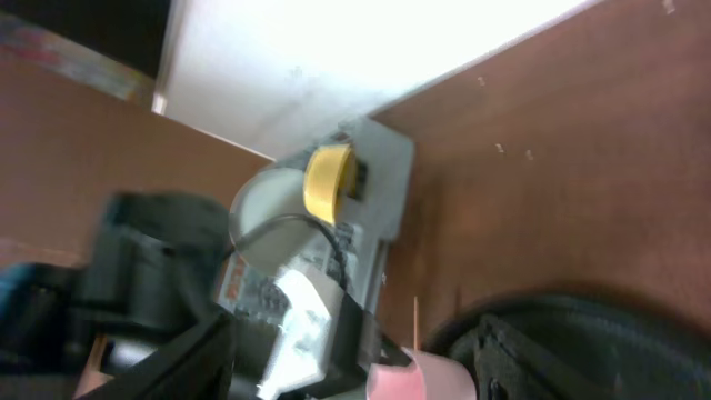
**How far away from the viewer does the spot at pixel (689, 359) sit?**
23.0cm

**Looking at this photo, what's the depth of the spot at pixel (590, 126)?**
33.9cm

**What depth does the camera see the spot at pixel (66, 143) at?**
87.3cm

